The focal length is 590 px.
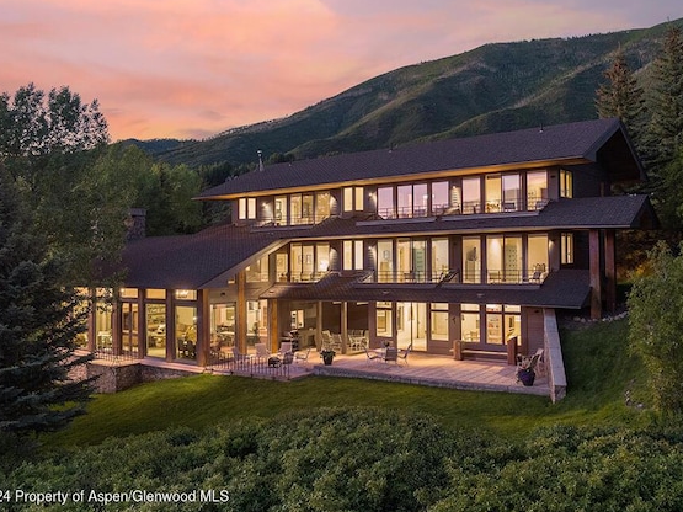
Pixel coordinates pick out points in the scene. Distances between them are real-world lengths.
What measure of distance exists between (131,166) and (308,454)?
42.9 metres

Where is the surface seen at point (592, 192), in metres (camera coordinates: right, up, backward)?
(11.93, 3.01, -27.80)

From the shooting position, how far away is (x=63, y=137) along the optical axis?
27.2m

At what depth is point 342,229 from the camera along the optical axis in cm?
2914

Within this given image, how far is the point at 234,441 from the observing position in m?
9.63

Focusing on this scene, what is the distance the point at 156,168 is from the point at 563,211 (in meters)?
42.5

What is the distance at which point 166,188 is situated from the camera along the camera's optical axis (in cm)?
5542

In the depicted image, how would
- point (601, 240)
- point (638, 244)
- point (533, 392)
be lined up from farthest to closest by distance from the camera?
point (638, 244) → point (601, 240) → point (533, 392)

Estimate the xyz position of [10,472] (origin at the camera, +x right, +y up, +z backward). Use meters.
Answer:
(-5.76, -3.76, -10.47)

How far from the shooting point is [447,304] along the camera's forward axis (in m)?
26.0

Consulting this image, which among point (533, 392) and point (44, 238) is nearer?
point (44, 238)

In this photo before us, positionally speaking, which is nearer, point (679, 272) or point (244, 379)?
point (679, 272)

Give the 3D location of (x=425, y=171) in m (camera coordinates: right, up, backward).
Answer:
(3.88, 3.90, -27.31)

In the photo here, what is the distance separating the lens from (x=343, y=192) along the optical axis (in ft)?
103

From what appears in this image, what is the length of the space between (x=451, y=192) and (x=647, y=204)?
8.35m

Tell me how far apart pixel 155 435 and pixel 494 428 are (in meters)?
7.80

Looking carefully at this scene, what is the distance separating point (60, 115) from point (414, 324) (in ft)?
60.3

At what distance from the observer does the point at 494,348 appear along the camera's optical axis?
24.4m

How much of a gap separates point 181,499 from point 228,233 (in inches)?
1072

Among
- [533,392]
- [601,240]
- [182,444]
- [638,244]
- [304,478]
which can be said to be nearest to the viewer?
[304,478]

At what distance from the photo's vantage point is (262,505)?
24.7 ft

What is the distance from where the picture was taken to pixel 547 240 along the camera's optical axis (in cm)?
2446

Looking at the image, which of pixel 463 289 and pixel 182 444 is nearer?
pixel 182 444
